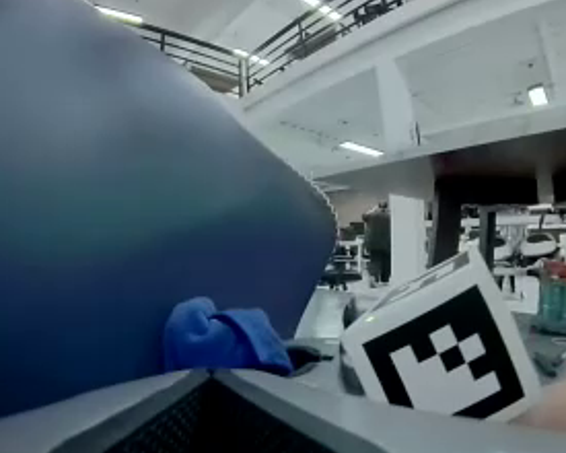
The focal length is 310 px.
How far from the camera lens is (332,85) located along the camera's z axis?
11.133 ft

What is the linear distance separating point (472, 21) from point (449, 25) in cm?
20.4

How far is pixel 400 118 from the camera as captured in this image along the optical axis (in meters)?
2.854

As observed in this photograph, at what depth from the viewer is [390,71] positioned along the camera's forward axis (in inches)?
112.97

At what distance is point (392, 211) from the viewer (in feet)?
9.752

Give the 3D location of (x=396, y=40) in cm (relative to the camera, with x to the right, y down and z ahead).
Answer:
(116.2, -178.7, 277.2)

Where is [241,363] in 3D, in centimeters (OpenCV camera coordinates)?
(-2.1, 7.7, 16.5)

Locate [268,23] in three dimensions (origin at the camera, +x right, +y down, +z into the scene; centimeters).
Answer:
(-16.6, -456.1, 628.9)

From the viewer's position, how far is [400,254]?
2945 mm

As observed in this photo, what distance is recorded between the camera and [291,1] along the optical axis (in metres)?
5.685

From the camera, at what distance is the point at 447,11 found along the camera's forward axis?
2.382m

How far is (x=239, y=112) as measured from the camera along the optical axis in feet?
14.634

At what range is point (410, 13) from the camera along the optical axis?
256.7 centimetres
